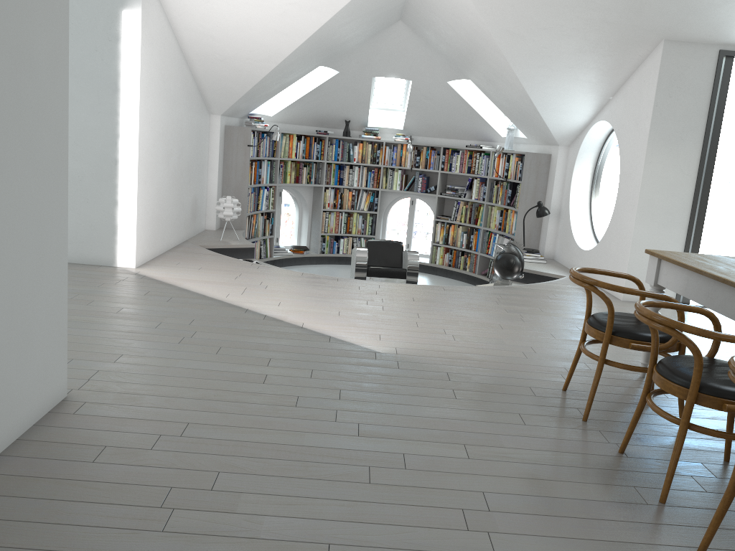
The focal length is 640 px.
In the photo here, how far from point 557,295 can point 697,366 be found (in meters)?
3.81

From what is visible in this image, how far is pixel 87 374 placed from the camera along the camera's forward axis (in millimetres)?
3256

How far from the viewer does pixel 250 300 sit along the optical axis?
16.4 feet

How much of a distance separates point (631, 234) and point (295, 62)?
4.01 meters

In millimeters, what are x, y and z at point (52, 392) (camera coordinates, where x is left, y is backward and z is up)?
(1404, -2831, -604)

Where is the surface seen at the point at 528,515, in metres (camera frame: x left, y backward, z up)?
(-0.59, -2.33, -0.95)

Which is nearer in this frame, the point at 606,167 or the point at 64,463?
the point at 64,463

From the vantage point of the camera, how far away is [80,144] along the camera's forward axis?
18.2 feet

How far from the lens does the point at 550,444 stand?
2930mm

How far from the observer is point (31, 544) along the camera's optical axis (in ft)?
6.36

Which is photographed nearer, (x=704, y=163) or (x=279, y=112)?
(x=704, y=163)

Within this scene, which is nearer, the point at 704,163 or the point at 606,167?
the point at 704,163

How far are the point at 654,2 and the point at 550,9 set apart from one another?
84 cm

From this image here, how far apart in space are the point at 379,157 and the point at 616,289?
740 centimetres

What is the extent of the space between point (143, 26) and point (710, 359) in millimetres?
4940

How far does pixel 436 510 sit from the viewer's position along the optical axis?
2.31m

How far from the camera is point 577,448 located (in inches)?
115

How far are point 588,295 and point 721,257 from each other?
1004 mm

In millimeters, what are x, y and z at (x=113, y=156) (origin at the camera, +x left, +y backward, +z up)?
(2225, -5563, 872)

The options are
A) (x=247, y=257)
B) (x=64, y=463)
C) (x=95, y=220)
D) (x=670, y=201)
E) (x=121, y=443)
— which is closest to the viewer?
(x=64, y=463)

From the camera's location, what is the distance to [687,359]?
275 cm

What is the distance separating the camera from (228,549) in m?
1.99

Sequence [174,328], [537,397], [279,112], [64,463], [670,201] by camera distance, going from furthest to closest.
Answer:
[279,112]
[670,201]
[174,328]
[537,397]
[64,463]
